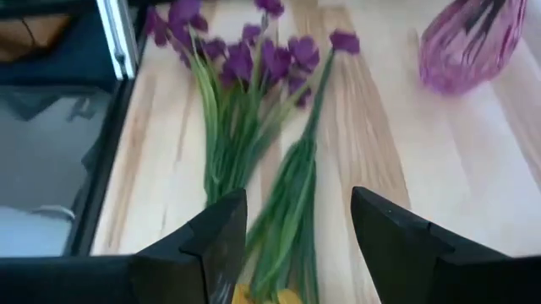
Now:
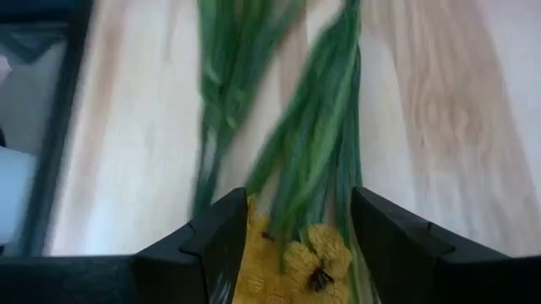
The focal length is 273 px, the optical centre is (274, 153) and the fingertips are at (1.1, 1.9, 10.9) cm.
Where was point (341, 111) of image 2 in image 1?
[302, 209]
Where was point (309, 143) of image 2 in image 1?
[280, 234]
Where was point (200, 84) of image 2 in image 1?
[204, 181]
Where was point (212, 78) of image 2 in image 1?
[213, 179]
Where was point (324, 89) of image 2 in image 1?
[291, 192]
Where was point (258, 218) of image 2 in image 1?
[242, 285]
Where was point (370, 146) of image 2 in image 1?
[322, 244]
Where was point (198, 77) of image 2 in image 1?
[203, 176]
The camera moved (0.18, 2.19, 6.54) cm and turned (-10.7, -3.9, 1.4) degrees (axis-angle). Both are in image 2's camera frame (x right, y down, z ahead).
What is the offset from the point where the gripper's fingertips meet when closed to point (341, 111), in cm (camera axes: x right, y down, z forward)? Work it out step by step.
In image 1: (302, 209)
Lens distortion: small
With the camera's turn undone = (302, 209) rotated by (10.7, 3.9, -1.4) degrees = (321, 157)
Parallax in y = 157 - 111 = 46 px
Pixels from centre = 157 - 153 = 4 px
Depth = (focal length * move down - pixels from centre * move ahead) / parallax = (273 * 2.19 - 4 * 6.54) / 46 = (597.87 - 26.16) / 46 = 571.71 / 46 = 12.4 cm
Right of the camera = (x - centre x) * depth / focal length = (341 - 274) * 12.4 / 273 = 3.0 cm
Down from the camera = (y - centre y) * depth / focal length = (111 - 153) * 12.4 / 273 = -1.9 cm
From the fingertips = (right, down, depth) - fingertips = (3.0, -1.9, 12.4) - (1.1, 1.9, 10.9) = (1.9, -3.8, 1.5) cm
Between the fingers? no
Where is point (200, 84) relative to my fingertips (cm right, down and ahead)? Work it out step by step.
In image 1: (204, 181)
Lens distortion: small
With the camera's turn undone = (204, 181) rotated by (10.7, 3.9, -1.4) degrees = (224, 131)
Parallax in y = 131 - 84 = 47 px
Pixels from centre = 131 - 153 = -22 px
Depth = (focal length * move down - pixels from centre * move ahead) / parallax = (273 * 2.19 - (-22) * 6.54) / 47 = (597.87 - (-143.88)) / 47 = 741.75 / 47 = 15.8 cm
Right of the camera = (x - centre x) * depth / focal length = (200 - 274) * 15.8 / 273 = -4.3 cm
Down from the camera = (y - centre y) * depth / focal length = (84 - 153) * 15.8 / 273 = -4.0 cm
From the fingertips = (right, down, depth) - fingertips = (-4.3, -4.0, 15.8) - (1.1, 1.9, 10.9) = (-5.4, -5.9, 4.9) cm
Between the fingers? no
